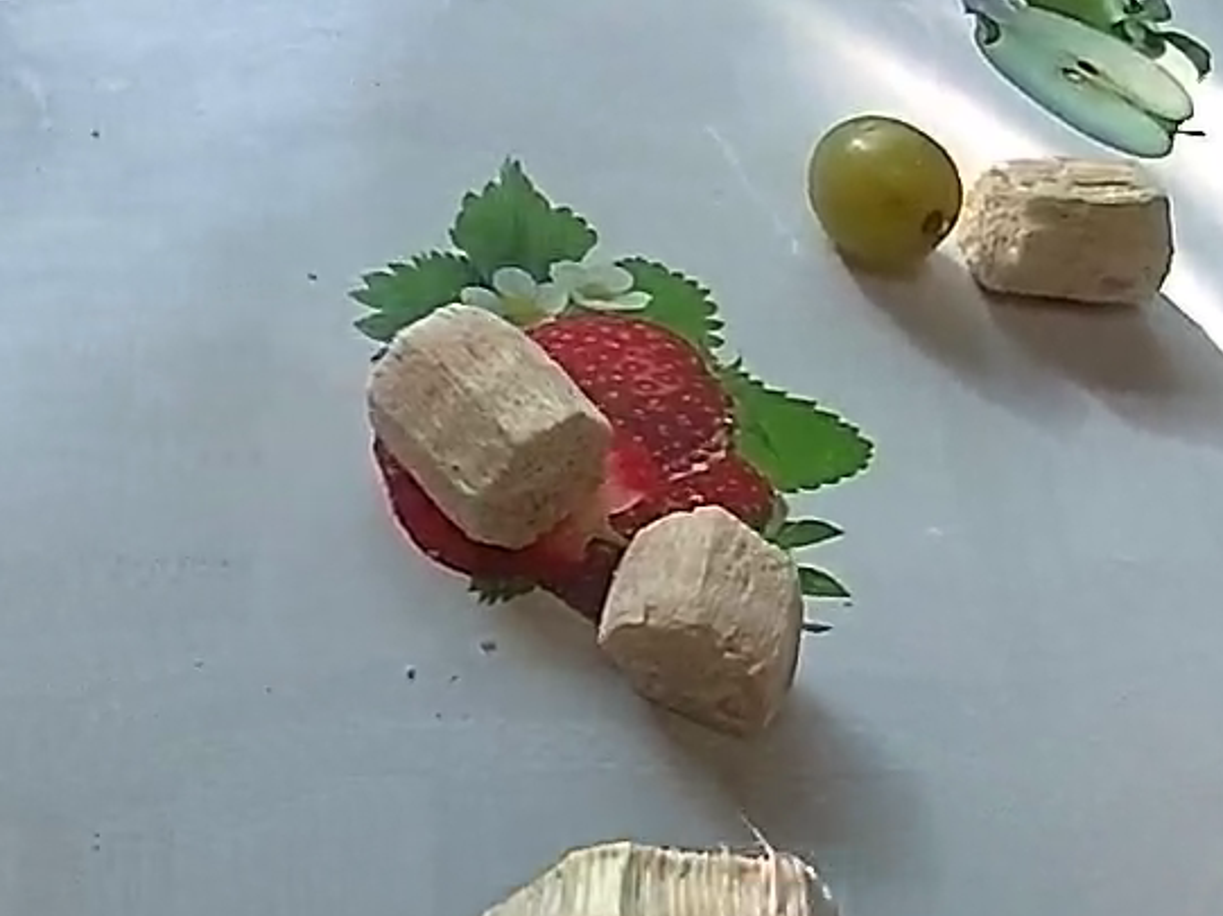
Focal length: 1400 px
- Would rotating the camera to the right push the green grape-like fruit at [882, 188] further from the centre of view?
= no
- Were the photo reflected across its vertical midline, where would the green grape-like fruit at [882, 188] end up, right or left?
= left
